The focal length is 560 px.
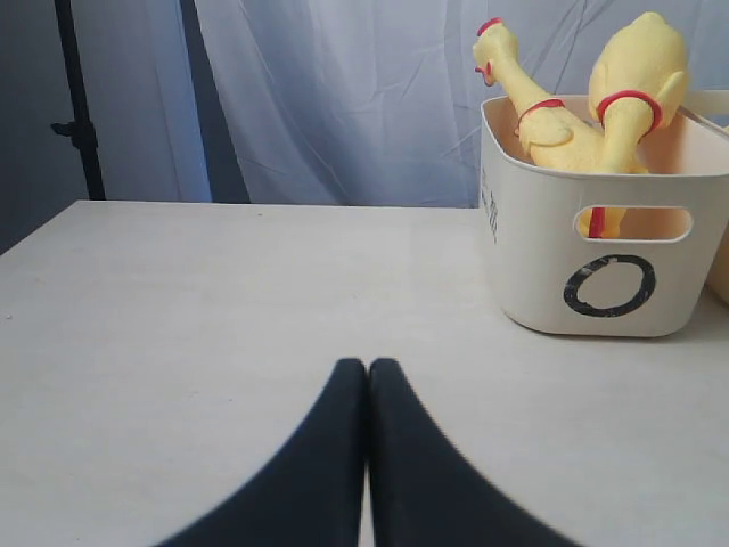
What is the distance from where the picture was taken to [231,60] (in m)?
0.886

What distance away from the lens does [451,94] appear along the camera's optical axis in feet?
2.581

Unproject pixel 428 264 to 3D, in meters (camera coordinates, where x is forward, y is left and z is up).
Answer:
(0.567, -0.066, -0.017)

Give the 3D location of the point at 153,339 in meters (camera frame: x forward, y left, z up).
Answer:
(0.463, 0.173, -0.075)

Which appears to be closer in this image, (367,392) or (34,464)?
(367,392)

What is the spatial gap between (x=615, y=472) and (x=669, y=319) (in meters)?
0.154

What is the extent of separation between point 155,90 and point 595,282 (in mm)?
874

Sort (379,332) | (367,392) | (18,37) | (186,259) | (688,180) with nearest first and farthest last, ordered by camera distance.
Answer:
(367,392) < (688,180) < (379,332) < (186,259) < (18,37)

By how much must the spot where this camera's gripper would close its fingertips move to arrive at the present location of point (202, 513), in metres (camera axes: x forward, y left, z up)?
(0.199, 0.092, -0.117)

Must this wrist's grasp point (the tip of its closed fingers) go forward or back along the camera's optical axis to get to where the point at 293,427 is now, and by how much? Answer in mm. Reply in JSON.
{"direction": "forward", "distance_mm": 253}

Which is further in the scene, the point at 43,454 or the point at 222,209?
the point at 222,209

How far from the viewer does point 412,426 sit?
3.45 inches

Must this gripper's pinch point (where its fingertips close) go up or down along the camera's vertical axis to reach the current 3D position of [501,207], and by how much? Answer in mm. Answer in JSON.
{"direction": "up", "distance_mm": 65}

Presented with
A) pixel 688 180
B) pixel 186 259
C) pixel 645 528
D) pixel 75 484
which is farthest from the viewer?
pixel 186 259

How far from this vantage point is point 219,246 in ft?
2.002

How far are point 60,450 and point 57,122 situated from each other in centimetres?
62.9

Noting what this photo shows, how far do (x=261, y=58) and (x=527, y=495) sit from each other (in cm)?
72.9

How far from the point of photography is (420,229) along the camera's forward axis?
2.099 feet

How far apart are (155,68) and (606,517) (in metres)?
0.972

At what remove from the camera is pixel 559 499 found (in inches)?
12.68

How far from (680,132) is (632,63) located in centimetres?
7.7

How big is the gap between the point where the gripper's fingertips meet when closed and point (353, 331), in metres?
0.350

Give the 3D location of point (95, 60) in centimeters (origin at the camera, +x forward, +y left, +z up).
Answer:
(100.6, 47.6, 33.2)

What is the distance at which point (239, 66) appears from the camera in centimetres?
88.4

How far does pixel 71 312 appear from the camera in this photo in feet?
1.639

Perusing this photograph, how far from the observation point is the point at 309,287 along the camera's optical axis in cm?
53.1
